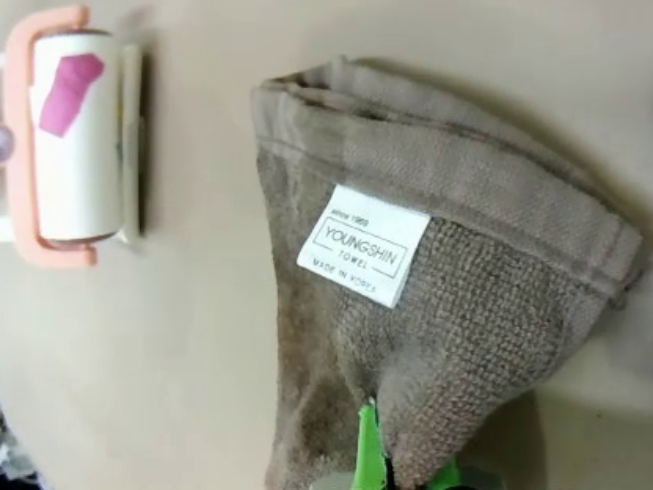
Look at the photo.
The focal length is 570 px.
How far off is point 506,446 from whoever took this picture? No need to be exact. ~16cm
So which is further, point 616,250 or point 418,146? point 418,146
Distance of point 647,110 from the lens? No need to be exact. ~12cm
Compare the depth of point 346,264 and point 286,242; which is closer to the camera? point 346,264
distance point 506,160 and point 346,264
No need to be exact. ~5cm
